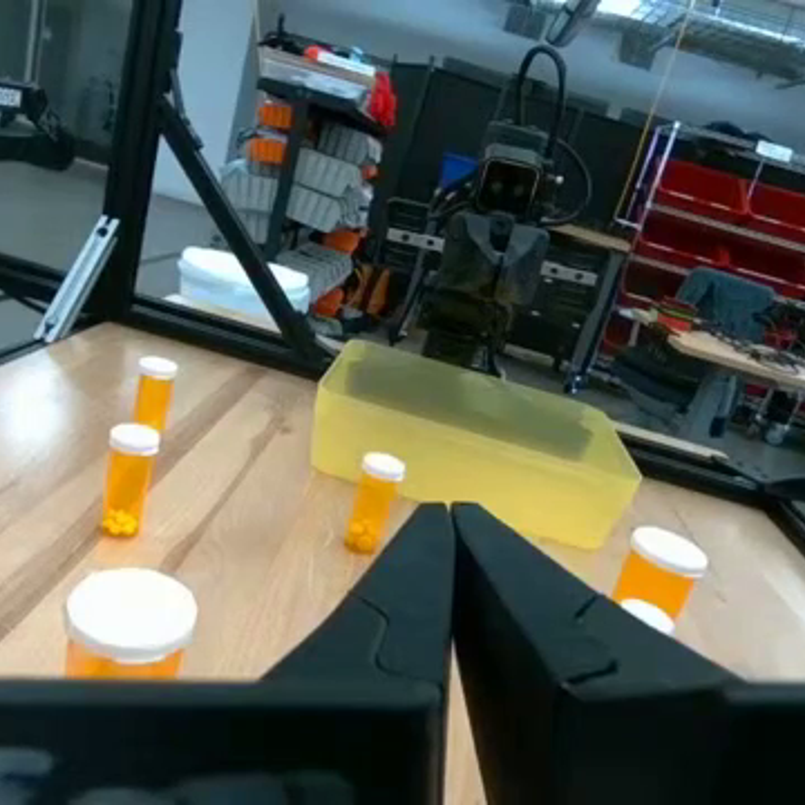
how far ahead of the gripper tips is the white cap located at (130, 611) along its axis
(in centimetres) A rough figure will do. Digits only. Answer: 12
Determine the left-right offset of the white cap located at (130, 611) from the fingertips. (in centimetres) A rough figure will do. Answer: 10 left
Along the gripper's forward direction, how far do the fingertips have left to the small amber medicine bottle located at (383, 468)? (in centimetres) A rough figure will do. Digits only. Answer: 31
